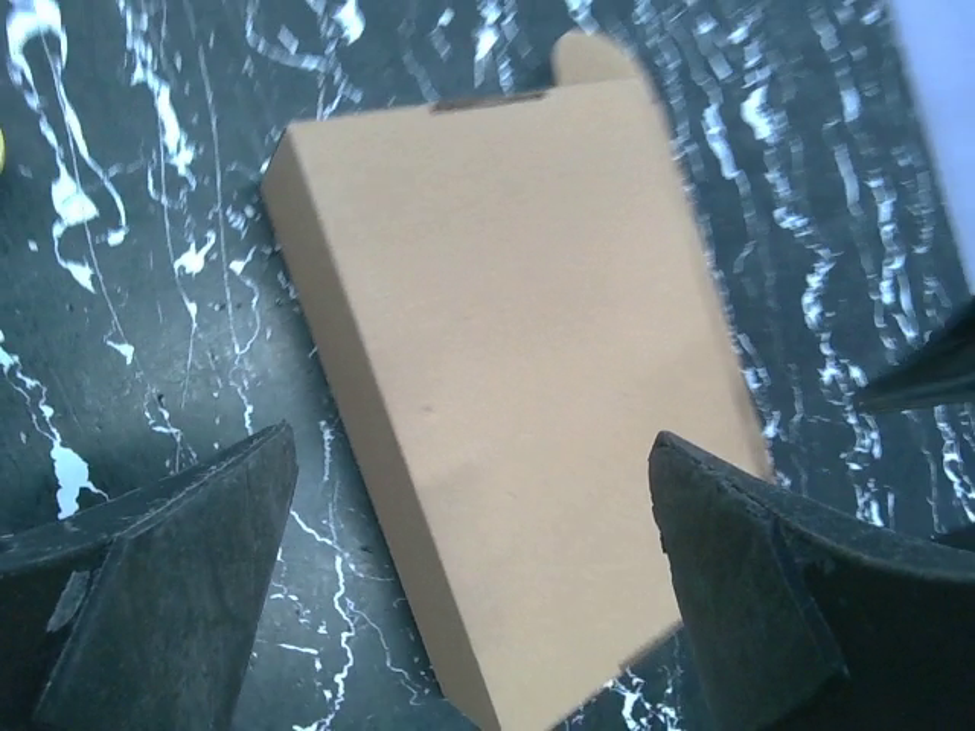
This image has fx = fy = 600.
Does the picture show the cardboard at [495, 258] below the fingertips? No
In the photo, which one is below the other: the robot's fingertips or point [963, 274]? The robot's fingertips
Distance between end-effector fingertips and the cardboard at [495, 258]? Approximately 12.3 cm
